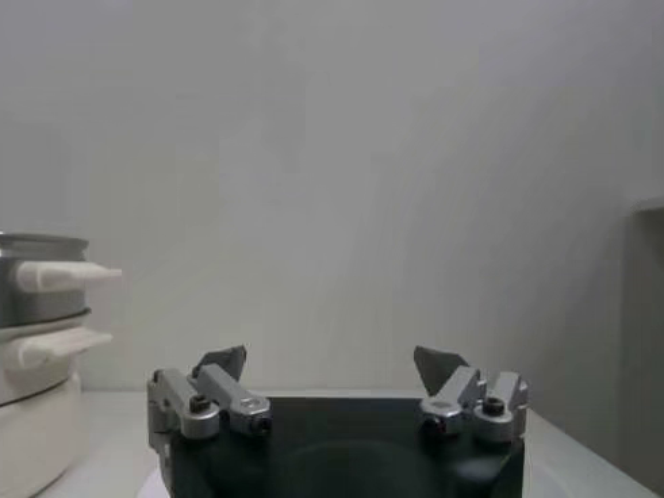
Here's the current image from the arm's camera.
Q: If I'm looking through this camera, how far away is the point at (x=77, y=79), in centimetres? Use a full sentence.
A: Relative to the camera, the point at (x=77, y=79) sits at a depth of 68.7 cm.
Q: distance camera the point at (x=214, y=328)
Answer in centimetres. Use a full sentence.
A: Looking through the camera, the point at (x=214, y=328) is about 67.9 cm away.
Q: So how far is the point at (x=648, y=458) from the point at (x=414, y=94), in centimetres? Use a full sentence.
A: The straight-line distance between the point at (x=648, y=458) and the point at (x=414, y=94) is 67.4 cm.
